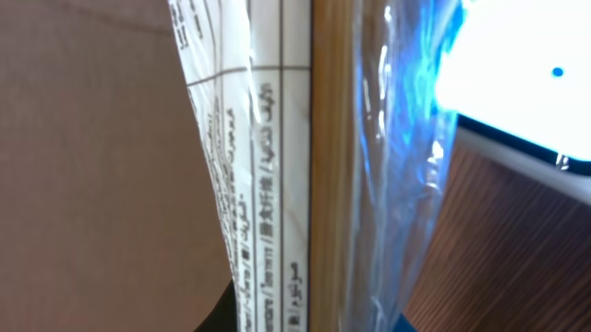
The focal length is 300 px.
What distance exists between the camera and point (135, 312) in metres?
0.270

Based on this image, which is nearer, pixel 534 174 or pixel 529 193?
pixel 534 174

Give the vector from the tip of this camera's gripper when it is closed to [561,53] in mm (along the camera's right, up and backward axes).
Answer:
(102, 77, -19)

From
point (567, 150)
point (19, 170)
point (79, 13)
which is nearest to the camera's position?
point (567, 150)

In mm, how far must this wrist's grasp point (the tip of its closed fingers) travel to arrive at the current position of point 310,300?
41

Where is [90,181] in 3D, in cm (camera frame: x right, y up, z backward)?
(-13.0, -0.9, -18.8)

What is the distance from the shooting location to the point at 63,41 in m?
0.144

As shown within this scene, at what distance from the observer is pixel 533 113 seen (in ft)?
0.400

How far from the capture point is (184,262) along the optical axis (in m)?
0.257

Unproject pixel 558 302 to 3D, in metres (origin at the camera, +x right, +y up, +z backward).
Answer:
(0.151, -0.078, -0.171)

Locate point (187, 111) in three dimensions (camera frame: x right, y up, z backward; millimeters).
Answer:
(-67, 34, -185)

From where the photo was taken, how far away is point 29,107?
0.154m

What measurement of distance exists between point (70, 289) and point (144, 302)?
0.199ft

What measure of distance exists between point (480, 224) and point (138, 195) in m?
0.242

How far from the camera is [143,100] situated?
17.2 cm

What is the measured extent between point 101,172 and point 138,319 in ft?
0.553

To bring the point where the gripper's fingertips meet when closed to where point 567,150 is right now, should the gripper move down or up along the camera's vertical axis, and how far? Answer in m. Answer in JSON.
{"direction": "up", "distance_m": 0.040}

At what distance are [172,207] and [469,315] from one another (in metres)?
0.231

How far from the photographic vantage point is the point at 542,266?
0.585ft

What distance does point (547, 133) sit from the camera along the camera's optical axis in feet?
0.392

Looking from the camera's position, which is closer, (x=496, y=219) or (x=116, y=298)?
(x=496, y=219)

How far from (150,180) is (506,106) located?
0.207 metres

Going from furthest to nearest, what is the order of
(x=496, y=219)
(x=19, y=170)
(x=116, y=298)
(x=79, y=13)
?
1. (x=116, y=298)
2. (x=496, y=219)
3. (x=19, y=170)
4. (x=79, y=13)

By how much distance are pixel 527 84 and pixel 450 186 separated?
0.415 ft

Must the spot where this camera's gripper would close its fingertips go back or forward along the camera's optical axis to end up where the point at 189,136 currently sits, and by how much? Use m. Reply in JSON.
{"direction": "forward", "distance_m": 0.099}

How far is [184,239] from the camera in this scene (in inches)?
9.54

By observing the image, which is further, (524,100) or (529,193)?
(529,193)
